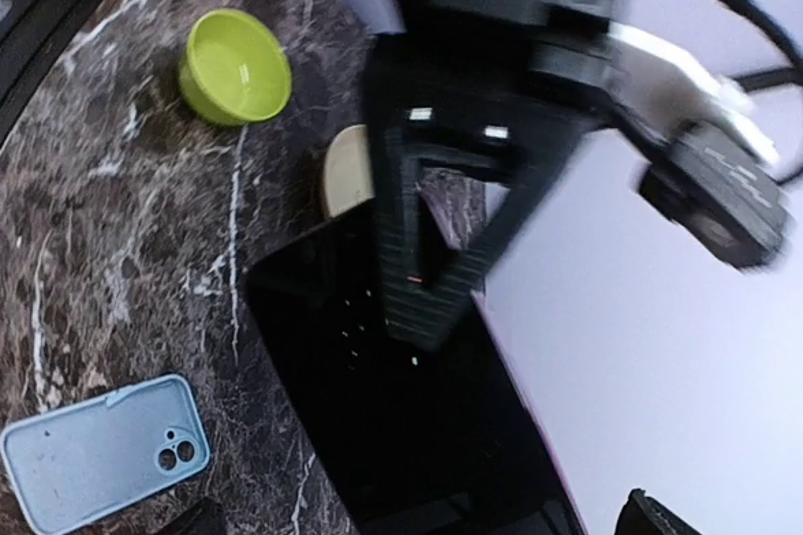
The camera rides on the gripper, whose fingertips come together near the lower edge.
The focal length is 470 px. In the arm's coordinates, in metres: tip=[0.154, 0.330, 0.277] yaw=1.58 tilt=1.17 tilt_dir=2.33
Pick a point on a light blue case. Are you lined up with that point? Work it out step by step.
Light blue case: pixel (83, 460)
Spot straight below the gripper: (58, 428)
Gap right in the picture ≈ 0.019 m
Gap up in the picture ≈ -0.021 m
Picture right, in the arm's axes = (cos(yaw), sin(yaw)) = (cos(1.58), sin(1.58)) = (-0.009, 1.000)
Picture up, in the arm's axes = (-sin(yaw), cos(yaw)) = (-1.000, -0.009)
Move = gap right × picture right + gap up × picture up = 0.019 × (-0.009, 1.000) + (-0.021) × (-1.000, -0.009) = (0.021, 0.019) m
Goal = tip + move = (0.154, 0.330) + (0.021, 0.019) = (0.175, 0.349) m
Length of the move = √(0.021² + 0.019²) = 0.028 m
Lined up (within 0.02 m)? 0.028 ≥ 0.02, so no
